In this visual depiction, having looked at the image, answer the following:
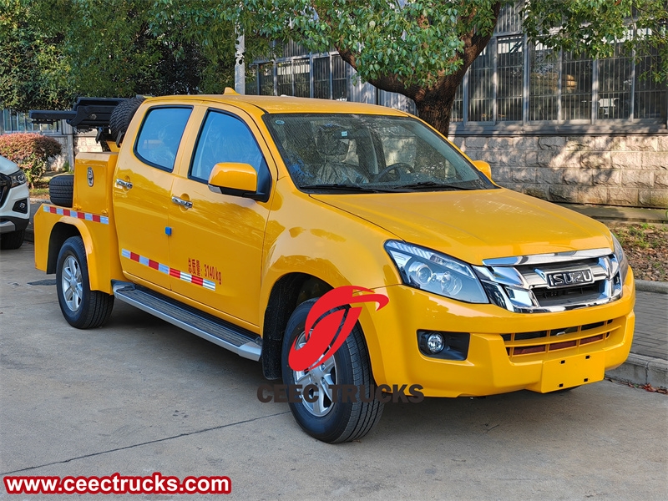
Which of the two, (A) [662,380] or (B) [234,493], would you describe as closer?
(B) [234,493]

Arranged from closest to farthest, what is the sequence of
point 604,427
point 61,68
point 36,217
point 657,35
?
1. point 604,427
2. point 36,217
3. point 657,35
4. point 61,68

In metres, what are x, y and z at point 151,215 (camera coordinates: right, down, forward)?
(-1.37, -0.27, 6.07)

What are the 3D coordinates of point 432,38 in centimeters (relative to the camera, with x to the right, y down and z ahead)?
(100, -213, 813)

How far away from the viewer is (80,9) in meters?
11.5

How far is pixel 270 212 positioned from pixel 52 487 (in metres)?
1.96

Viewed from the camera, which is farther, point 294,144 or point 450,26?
point 450,26

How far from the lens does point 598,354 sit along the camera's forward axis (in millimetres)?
4398

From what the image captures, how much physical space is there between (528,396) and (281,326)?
71.2 inches

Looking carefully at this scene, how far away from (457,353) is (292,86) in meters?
15.5

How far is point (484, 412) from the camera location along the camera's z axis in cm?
514

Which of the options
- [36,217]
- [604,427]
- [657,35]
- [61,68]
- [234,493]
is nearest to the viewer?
[234,493]

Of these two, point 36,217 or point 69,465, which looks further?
point 36,217

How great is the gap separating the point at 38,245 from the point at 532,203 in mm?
4790

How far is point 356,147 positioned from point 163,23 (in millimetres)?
6115

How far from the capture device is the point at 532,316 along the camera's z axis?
160 inches

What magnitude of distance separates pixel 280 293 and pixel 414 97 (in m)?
5.62

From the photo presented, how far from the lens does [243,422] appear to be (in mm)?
4887

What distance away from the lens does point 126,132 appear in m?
6.73

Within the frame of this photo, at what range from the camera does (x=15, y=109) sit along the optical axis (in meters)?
21.3

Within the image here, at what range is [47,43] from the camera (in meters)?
19.2

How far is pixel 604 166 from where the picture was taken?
13516 mm

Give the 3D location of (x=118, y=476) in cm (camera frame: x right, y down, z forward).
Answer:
(-109, 114, 407)
